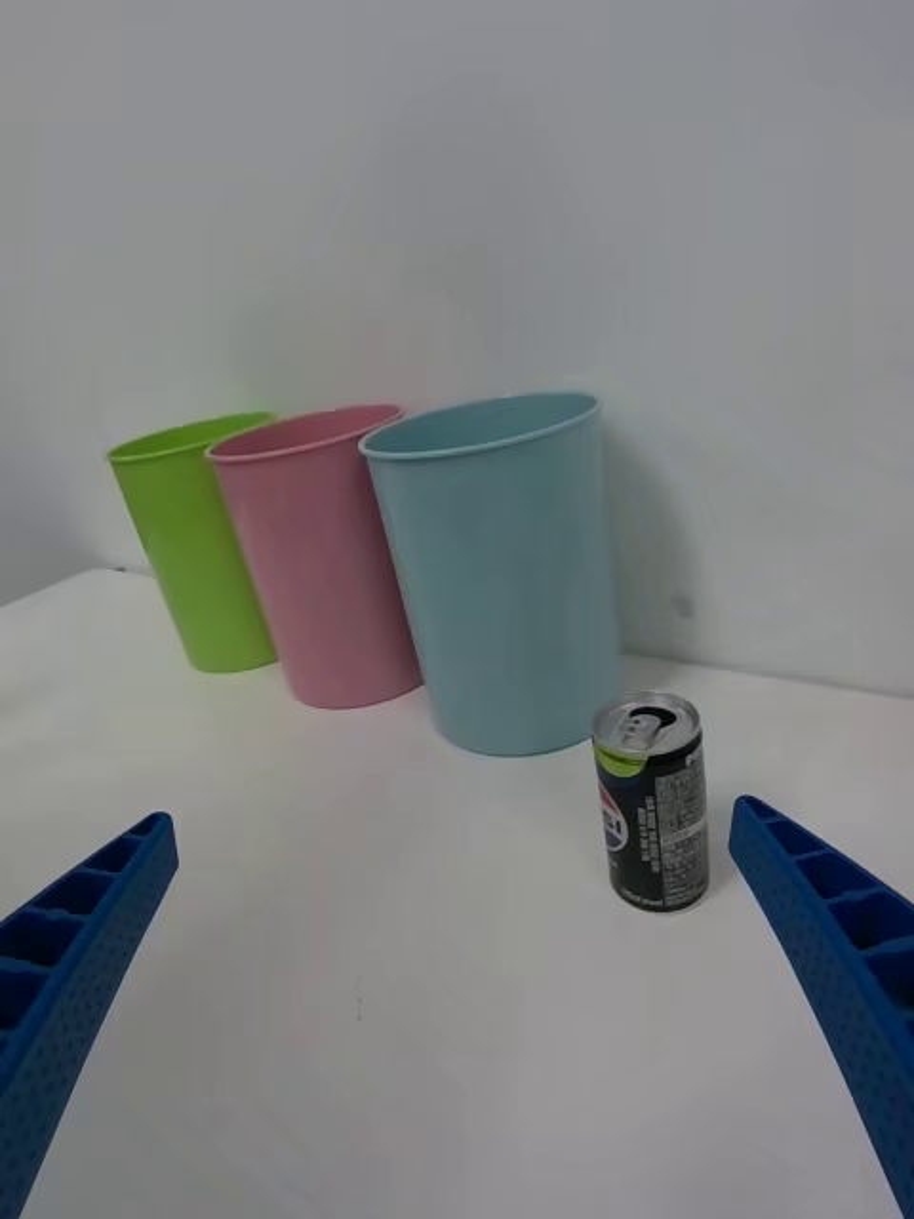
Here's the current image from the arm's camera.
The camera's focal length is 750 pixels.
[request] To push the pink bin at 305,515 out of the shot without it ever being centred, should the camera turn left or right?
[reply] Right
[request] With col = 1 - int(2 * x / width), which index would the can at 648,759 get, column 0 or column 1?
[reply] Column 0
